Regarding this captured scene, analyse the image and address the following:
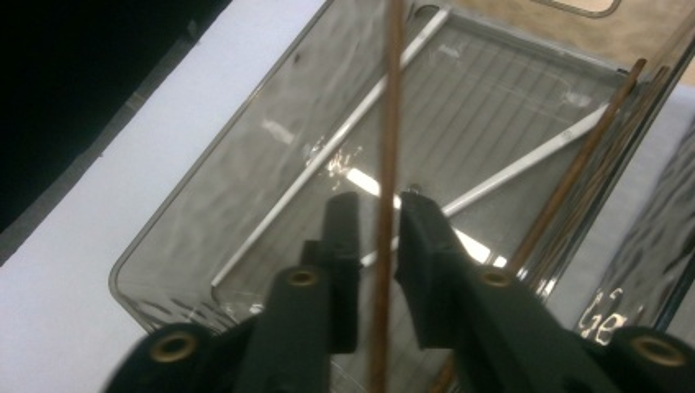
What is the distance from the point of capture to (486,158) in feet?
0.703

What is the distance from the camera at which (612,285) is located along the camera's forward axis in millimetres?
165

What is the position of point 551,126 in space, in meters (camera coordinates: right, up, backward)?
(0.122, 0.041, -0.211)

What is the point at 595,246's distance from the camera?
18.6 cm

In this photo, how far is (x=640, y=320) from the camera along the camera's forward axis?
12.4 centimetres

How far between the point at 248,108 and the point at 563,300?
0.614ft

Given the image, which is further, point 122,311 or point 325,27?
point 122,311

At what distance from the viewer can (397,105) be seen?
23.6 centimetres

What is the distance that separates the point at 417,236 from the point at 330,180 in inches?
5.94

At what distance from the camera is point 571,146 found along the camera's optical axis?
204 mm

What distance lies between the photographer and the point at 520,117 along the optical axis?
21.7cm

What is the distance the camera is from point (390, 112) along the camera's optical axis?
0.769ft

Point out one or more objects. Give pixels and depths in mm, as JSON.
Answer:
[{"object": "thin brown chopstick", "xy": [390, 123], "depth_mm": 232}]

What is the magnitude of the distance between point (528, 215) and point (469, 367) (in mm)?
153

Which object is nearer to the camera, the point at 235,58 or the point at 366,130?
the point at 366,130

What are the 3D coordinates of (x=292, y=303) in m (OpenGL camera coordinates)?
(-0.010, -0.019, -0.063)

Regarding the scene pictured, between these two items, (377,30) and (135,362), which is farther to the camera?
(377,30)

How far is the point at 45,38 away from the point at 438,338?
124.4 centimetres
